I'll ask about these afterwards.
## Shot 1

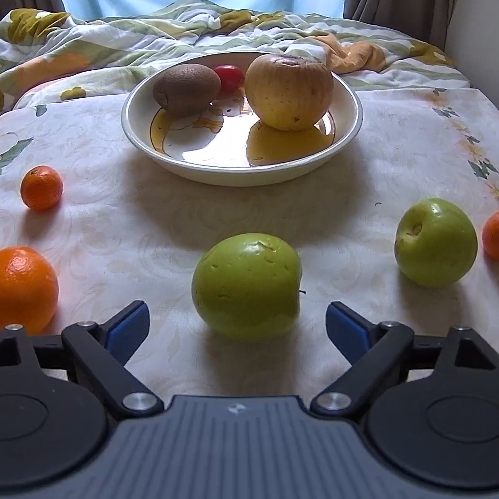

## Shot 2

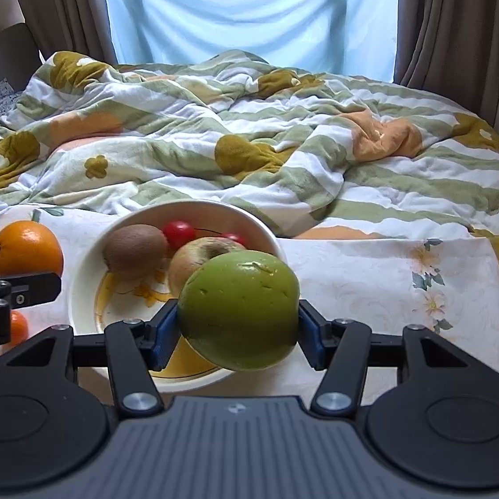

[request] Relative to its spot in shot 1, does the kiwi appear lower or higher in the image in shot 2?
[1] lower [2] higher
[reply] [1]
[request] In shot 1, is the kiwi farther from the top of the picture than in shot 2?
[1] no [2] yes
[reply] [1]
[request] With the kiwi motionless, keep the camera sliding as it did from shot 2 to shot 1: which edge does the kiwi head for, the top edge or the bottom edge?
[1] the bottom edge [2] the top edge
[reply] [2]
